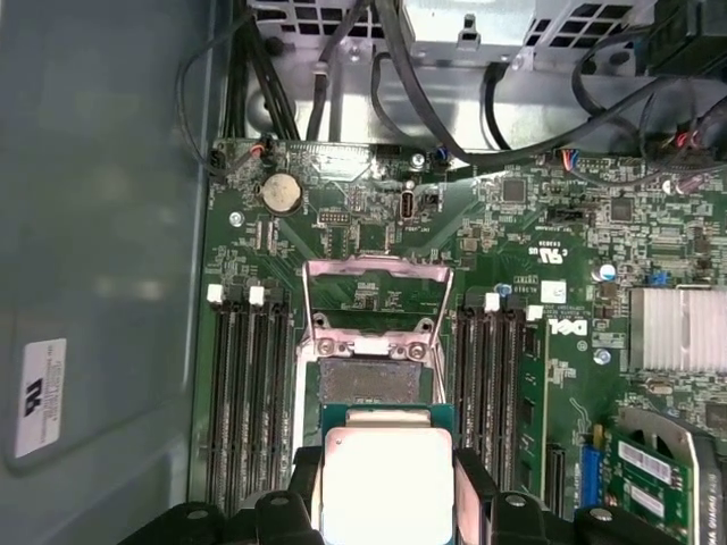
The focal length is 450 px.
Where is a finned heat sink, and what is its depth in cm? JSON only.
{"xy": [682, 328], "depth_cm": 22.2}
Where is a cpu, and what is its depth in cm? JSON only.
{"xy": [387, 478], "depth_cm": 14.5}
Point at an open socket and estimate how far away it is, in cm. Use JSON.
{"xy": [370, 382], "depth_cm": 23.0}
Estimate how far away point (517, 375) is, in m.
0.230
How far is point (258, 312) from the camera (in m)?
0.230
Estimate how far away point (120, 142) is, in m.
0.153
